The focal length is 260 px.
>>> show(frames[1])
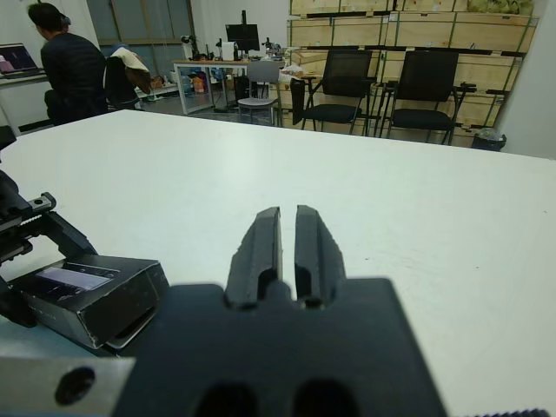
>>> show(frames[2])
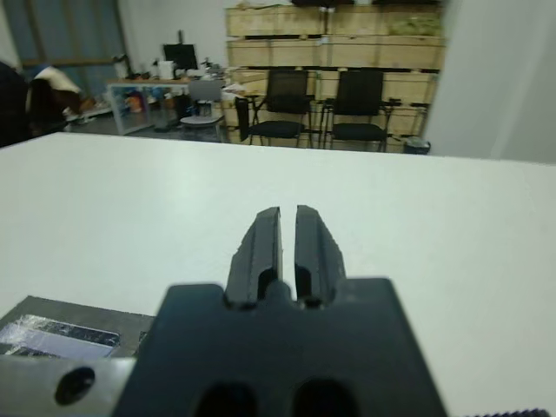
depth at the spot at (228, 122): 289 cm
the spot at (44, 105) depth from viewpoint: 188 cm
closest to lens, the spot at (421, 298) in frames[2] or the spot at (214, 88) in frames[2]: the spot at (421, 298) in frames[2]
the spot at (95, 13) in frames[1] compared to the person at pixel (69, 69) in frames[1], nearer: the person at pixel (69, 69) in frames[1]
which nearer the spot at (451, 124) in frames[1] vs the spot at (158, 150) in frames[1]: the spot at (158, 150) in frames[1]
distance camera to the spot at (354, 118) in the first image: 228 cm
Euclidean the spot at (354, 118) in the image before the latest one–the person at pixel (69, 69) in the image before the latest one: 217 cm
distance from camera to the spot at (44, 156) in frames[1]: 50 cm
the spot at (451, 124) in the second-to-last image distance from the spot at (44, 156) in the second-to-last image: 241 cm
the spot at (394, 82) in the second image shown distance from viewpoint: 249 cm
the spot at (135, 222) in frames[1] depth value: 31 cm
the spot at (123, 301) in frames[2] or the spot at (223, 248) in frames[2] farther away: the spot at (223, 248) in frames[2]
